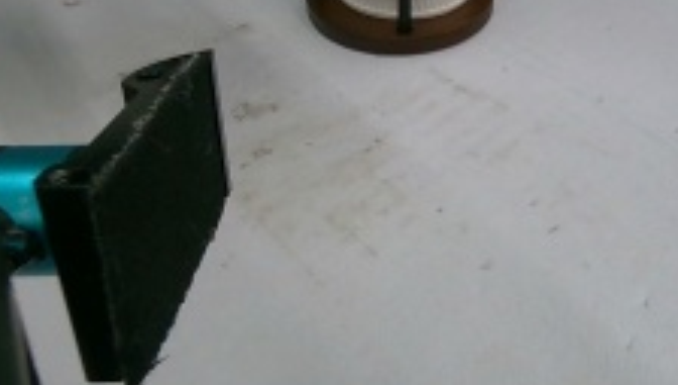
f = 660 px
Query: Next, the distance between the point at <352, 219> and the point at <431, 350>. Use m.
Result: 0.063 metres
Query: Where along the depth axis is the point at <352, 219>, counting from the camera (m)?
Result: 0.260 metres
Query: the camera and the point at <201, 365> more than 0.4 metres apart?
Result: no
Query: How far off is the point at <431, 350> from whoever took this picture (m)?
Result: 0.217 metres
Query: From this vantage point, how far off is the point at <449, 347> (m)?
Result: 0.217 metres
